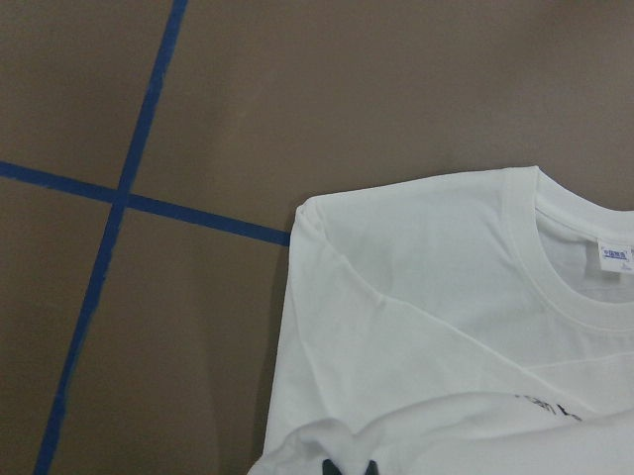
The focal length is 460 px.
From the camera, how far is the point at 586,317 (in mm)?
350

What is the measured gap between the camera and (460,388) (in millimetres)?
332

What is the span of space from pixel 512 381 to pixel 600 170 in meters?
0.181

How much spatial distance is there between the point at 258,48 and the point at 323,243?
152 mm

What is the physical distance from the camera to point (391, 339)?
0.330 m

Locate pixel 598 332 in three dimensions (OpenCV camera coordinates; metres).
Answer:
(0.214, 0.071, 0.350)

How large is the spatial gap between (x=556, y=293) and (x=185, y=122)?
302mm

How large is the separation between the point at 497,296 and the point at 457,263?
39 mm

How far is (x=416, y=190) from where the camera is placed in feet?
1.124

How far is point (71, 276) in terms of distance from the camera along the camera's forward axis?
310 mm

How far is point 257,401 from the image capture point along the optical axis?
12.47 inches

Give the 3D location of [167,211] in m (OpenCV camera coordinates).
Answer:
(-0.104, -0.020, 0.321)

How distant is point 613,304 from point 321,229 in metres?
0.233

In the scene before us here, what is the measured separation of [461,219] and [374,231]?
0.067 m

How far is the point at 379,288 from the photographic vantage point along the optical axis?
333mm

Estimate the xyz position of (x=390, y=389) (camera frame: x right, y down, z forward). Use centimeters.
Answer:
(5.2, 10.6, 32.6)

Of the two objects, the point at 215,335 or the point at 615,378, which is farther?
the point at 615,378

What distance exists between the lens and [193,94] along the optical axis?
1.086 ft

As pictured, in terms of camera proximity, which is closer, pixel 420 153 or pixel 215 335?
pixel 215 335

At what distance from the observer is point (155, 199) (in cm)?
32.1

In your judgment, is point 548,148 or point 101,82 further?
point 548,148
